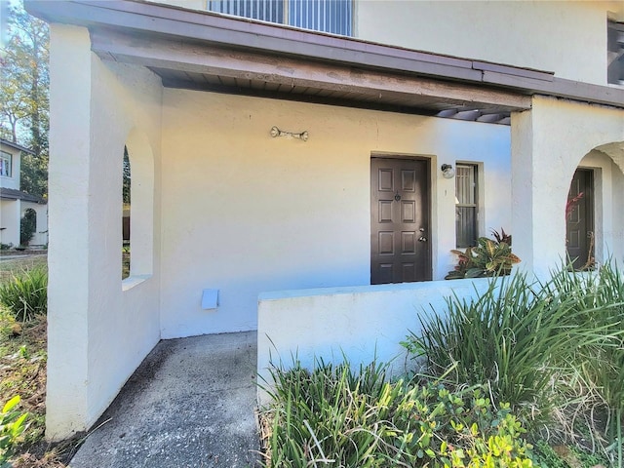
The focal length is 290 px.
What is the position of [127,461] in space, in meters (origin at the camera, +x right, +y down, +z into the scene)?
(-1.16, 1.43, 1.83)

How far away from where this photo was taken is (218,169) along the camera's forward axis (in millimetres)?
3725

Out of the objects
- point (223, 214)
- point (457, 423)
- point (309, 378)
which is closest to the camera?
point (457, 423)

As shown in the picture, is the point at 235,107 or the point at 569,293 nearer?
the point at 569,293

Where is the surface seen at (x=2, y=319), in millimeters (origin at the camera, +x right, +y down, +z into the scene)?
(-3726, 1027, 3504)

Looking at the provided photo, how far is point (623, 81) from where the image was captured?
516 cm

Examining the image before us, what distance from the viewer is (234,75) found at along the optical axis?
2332mm

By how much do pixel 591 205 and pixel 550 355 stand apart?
214 inches

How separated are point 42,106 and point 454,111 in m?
12.7

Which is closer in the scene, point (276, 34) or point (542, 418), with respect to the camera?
point (542, 418)

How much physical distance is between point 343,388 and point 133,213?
2.77 m

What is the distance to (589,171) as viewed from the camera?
557 centimetres

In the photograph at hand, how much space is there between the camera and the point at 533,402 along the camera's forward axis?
1.87 m

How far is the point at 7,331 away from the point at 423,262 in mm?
5432

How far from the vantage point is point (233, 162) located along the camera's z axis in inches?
149

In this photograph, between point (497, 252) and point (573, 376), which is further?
point (497, 252)

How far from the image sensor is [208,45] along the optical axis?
220 cm

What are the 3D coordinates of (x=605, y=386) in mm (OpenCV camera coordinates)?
(1993, 1034, 1974)

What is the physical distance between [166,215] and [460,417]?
350 centimetres

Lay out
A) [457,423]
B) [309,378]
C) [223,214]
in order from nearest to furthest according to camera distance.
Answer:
1. [457,423]
2. [309,378]
3. [223,214]

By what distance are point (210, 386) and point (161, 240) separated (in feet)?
6.01

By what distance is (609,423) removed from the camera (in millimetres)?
1891

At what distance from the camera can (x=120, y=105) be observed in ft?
8.20
